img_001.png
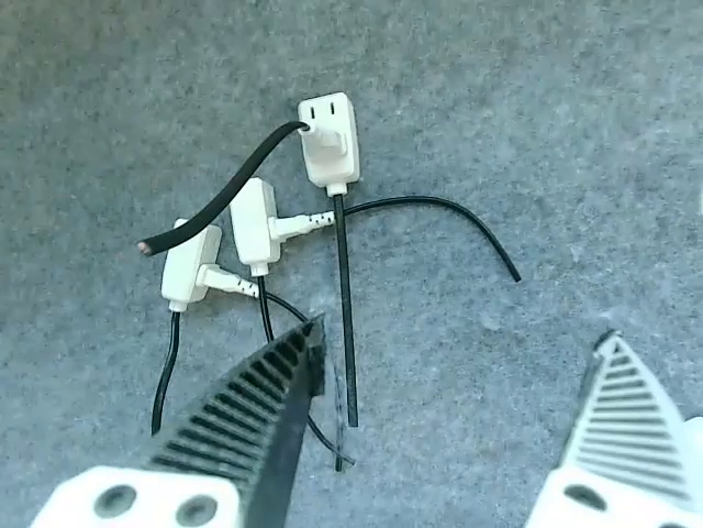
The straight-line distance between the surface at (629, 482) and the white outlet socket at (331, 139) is 9.0 inches.
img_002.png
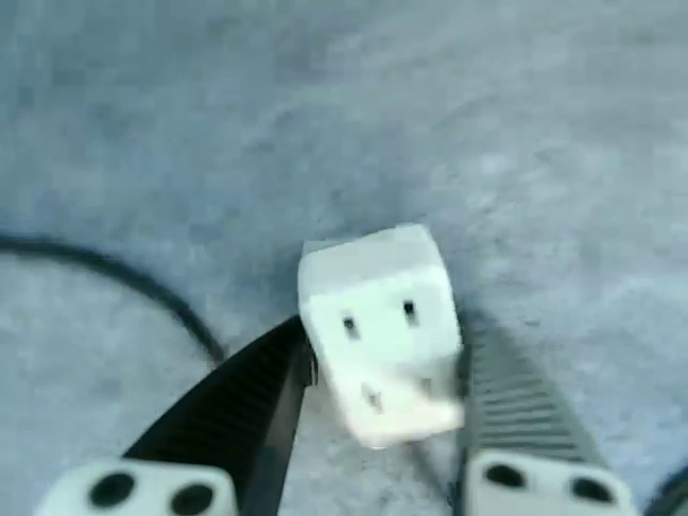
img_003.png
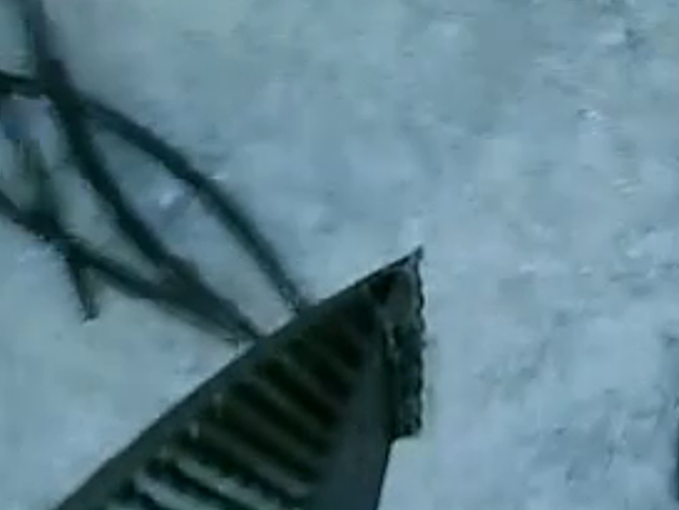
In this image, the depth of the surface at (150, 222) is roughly 9.5 inches.
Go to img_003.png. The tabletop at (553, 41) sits 8.0 inches from the camera.
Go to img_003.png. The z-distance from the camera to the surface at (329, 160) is 8.8 inches.
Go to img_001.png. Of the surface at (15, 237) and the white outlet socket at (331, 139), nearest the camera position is the white outlet socket at (331, 139).
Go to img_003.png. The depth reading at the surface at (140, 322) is 10.0 inches.
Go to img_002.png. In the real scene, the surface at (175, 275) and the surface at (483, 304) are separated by 2.8 inches, point to point.
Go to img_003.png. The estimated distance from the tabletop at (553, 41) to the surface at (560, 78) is 0.3 inches.
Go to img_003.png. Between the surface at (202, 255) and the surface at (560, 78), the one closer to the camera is the surface at (560, 78).
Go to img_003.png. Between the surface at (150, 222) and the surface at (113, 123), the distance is 0.9 inches.
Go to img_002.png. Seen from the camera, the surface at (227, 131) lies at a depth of 3.6 inches.
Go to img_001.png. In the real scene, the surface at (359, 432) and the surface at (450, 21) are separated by 9.7 inches, point to point.
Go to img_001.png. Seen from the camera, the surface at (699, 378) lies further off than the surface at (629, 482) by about 7.3 inches.
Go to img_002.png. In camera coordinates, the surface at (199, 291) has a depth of 4.5 inches.
